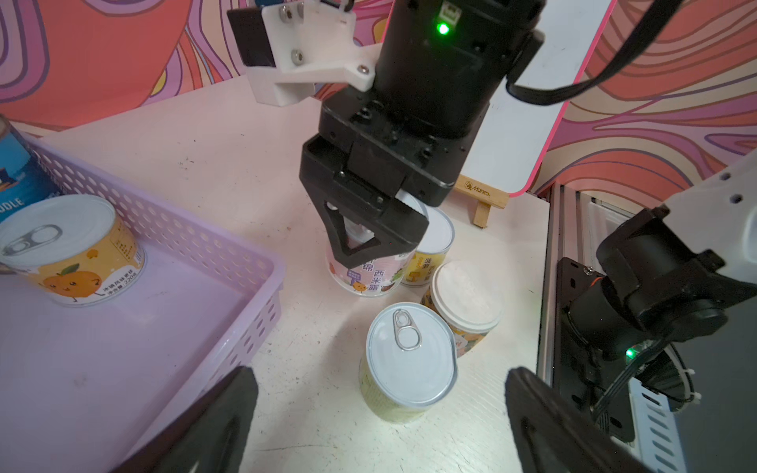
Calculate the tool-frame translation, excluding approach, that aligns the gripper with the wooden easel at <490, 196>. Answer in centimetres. 15.2 cm right / 3.5 cm down
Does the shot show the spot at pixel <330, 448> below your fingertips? Yes
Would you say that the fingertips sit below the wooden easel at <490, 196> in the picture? Yes
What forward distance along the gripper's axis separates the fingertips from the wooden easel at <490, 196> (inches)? Approx. 11.2 in
